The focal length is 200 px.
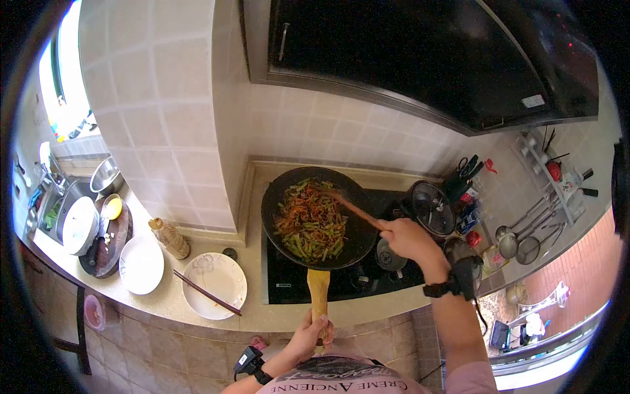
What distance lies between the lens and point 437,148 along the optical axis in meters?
0.789

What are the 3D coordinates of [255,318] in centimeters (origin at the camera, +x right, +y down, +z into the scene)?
(-17.3, 34.7, 45.0)

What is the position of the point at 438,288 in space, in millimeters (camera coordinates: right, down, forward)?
(192, 158, 255)

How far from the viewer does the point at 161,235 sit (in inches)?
14.88

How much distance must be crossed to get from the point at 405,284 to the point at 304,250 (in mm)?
387

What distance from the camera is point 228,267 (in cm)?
50.3

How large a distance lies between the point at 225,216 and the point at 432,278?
1.535ft

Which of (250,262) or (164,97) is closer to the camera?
(164,97)

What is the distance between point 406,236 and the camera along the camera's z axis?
32.2 cm

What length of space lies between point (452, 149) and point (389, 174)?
337 mm

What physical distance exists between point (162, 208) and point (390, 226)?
565 mm

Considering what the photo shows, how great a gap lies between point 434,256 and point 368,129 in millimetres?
537

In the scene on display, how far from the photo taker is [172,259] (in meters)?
0.473

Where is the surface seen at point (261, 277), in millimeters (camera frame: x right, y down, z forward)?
(-168, 253, 530)

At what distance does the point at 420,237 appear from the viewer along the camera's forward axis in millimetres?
311

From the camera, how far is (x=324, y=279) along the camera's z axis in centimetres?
41.9

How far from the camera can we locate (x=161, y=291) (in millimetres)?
399

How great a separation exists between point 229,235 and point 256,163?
0.300 metres

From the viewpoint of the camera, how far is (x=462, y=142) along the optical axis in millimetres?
724
